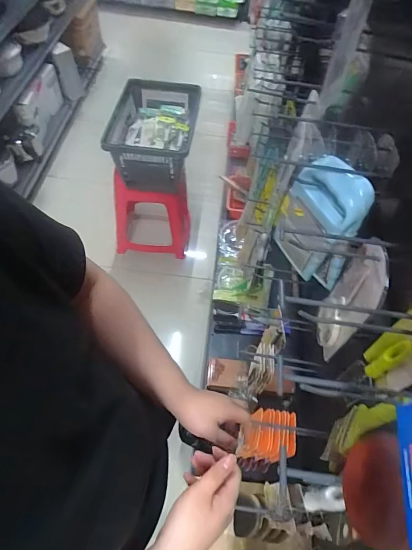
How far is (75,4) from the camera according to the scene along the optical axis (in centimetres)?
202.2

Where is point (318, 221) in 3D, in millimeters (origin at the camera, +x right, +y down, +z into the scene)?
(194, -93, 609)

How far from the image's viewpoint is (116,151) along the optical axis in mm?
1234

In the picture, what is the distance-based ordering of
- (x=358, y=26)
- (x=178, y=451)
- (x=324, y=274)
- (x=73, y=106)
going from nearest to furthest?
1. (x=358, y=26)
2. (x=324, y=274)
3. (x=178, y=451)
4. (x=73, y=106)

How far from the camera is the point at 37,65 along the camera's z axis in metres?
1.76

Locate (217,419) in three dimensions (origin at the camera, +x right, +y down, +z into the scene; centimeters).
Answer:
(1.8, 21.9, 53.7)

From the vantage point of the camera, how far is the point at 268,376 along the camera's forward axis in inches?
29.63

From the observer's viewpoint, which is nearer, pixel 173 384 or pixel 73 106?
pixel 173 384

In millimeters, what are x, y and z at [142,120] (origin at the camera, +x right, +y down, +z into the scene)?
(-258, -627, 1443)

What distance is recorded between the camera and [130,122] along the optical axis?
1.45m

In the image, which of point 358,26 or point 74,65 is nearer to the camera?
point 358,26

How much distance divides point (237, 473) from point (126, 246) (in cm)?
136.9

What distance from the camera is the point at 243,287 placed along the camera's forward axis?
1501 millimetres

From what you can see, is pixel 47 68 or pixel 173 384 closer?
pixel 173 384

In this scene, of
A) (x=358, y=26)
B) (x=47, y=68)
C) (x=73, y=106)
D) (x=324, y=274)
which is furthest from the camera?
(x=73, y=106)

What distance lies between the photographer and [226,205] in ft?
5.45

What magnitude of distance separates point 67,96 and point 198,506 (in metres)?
2.19

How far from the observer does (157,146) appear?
4.437 feet

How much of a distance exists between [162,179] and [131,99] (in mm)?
393

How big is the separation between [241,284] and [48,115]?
144.3cm

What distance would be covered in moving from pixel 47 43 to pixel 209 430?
6.793 ft

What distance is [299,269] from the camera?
2.420 feet

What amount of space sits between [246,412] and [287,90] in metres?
1.09
